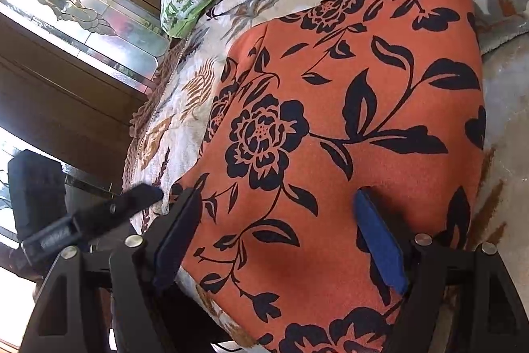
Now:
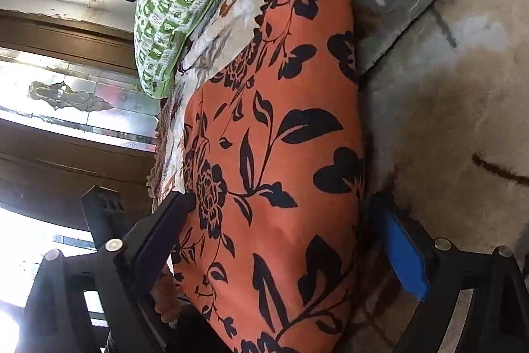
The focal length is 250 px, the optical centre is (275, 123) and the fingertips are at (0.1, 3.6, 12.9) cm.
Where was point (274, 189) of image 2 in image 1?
[410, 133]
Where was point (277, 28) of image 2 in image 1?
out of view
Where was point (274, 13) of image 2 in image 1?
out of view
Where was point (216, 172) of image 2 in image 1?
[290, 109]
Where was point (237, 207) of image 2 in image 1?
[324, 153]
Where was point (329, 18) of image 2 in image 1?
out of view
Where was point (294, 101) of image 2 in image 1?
[443, 51]
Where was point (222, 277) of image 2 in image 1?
[286, 239]
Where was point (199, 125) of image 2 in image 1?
[254, 60]
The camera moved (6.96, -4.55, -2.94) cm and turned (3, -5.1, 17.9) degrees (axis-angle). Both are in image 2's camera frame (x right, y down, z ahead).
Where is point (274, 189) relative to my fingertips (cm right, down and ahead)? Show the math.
In image 1: (410, 133)
Lens distortion: too large to triangulate
Depth by eye ~ 11.9 cm
Right of the camera = (x - centre x) * depth / focal length = (274 - 275) * 11.9 / 250 = 0.0 cm
Down from the camera = (y - centre y) * depth / focal length = (189 - 123) * 11.9 / 250 = 3.1 cm
From the fingertips = (right, down, depth) - fingertips = (0.0, 3.1, 11.9) - (0.1, 3.6, 12.9) = (-0.1, -0.5, -1.0) cm
Between the fingers? yes
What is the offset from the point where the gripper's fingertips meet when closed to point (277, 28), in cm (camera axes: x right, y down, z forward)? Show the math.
In image 1: out of view, so can't triangulate
Depth by eye ~ 16.3 cm
Right of the camera ~ 0.1 cm
Down from the camera ~ -6.5 cm
From the fingertips = (right, down, depth) - fingertips = (0.1, -6.5, 16.3) - (0.1, 3.6, 12.9) = (0.0, -10.1, 3.4) cm
Between the fingers? no
